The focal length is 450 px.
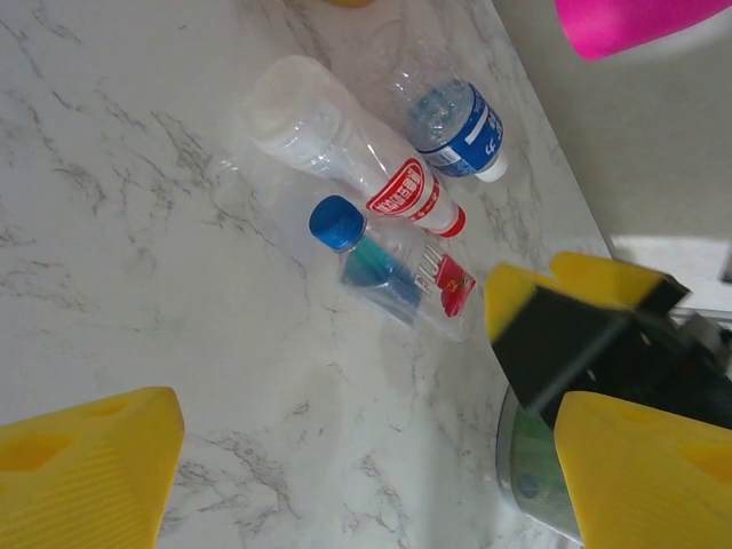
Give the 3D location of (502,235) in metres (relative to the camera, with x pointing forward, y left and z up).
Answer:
(0.481, -0.149, 0.040)

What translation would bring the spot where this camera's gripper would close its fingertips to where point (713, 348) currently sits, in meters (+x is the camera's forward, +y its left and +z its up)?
(0.095, -0.148, -0.003)

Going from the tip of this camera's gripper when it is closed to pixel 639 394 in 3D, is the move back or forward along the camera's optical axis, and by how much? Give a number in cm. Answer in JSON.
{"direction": "forward", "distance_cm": 8.0}

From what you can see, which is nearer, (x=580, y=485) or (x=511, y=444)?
(x=580, y=485)

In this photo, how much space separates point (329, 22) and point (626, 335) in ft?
0.89

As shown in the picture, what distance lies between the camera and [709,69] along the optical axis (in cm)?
43.9

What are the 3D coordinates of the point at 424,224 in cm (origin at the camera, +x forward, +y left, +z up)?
(34.7, -4.7, 3.7)

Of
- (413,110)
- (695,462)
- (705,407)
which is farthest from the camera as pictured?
(413,110)

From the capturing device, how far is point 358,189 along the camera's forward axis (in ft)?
0.92

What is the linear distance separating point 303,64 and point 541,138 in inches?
15.49

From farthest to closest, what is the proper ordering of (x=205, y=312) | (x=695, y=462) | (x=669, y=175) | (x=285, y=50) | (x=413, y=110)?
1. (x=669, y=175)
2. (x=413, y=110)
3. (x=285, y=50)
4. (x=205, y=312)
5. (x=695, y=462)

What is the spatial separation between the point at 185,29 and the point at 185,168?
0.07 metres

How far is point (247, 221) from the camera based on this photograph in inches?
10.74

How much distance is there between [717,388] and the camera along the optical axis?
0.17 m

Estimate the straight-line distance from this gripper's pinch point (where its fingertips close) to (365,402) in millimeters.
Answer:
265

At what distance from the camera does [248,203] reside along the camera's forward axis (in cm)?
27.3

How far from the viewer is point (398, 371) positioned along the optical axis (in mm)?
375

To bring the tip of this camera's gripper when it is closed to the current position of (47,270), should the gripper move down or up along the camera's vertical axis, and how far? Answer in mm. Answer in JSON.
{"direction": "up", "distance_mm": 31}

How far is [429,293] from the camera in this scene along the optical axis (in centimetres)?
31.6

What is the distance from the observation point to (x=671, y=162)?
0.55 m

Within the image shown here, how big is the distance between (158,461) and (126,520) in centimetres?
1.2

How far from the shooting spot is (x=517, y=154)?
0.49m

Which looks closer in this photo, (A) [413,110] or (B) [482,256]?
(A) [413,110]

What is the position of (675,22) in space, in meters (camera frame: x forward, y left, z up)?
(0.229, -0.161, 0.129)

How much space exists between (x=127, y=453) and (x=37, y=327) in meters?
0.17

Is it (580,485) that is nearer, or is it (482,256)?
(580,485)

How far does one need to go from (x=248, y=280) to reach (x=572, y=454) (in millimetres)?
220
